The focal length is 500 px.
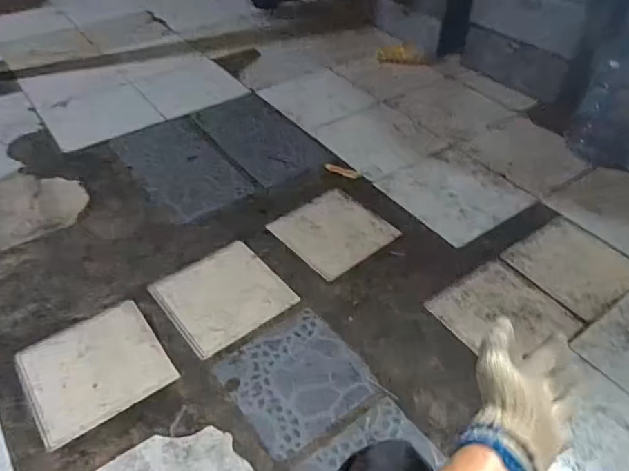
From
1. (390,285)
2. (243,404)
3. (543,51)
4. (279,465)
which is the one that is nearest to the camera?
(279,465)

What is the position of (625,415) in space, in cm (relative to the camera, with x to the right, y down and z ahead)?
(70.0, 40.5, 107.7)

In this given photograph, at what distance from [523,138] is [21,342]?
176.4 centimetres

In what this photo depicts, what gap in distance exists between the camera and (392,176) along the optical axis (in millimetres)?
1751

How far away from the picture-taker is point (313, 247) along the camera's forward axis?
151.8 cm

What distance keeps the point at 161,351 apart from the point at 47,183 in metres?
0.905

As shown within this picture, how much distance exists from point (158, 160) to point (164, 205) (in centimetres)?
27.2

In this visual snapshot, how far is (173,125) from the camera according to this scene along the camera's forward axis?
2036 mm

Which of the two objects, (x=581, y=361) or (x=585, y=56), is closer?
(x=581, y=361)

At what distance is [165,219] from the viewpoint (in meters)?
1.612

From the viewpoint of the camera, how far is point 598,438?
41.01 inches

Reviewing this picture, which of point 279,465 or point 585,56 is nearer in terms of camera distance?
point 279,465

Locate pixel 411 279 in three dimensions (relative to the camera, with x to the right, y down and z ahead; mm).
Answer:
(278, 125, 1384)

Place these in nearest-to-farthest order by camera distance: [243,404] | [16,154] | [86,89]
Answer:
[243,404]
[16,154]
[86,89]

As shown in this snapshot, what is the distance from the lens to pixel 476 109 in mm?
2168

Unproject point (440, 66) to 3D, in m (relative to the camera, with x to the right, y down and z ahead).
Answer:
(0.626, -0.832, 2.445)

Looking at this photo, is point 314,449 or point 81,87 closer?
point 314,449

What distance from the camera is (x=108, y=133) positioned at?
2.014 meters

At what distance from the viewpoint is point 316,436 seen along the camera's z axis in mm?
1070

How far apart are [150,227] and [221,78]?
3.183ft

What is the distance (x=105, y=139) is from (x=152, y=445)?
4.347 ft

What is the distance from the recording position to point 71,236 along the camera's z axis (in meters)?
1.582

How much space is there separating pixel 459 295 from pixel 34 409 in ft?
3.516
